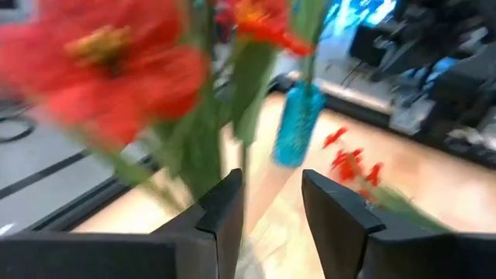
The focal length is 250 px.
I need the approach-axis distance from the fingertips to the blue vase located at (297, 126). 9.9 inches.
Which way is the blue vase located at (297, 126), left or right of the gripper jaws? Right.
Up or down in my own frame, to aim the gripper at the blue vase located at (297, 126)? Down.
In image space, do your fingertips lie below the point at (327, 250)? No.
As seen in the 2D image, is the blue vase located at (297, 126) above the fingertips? Yes.
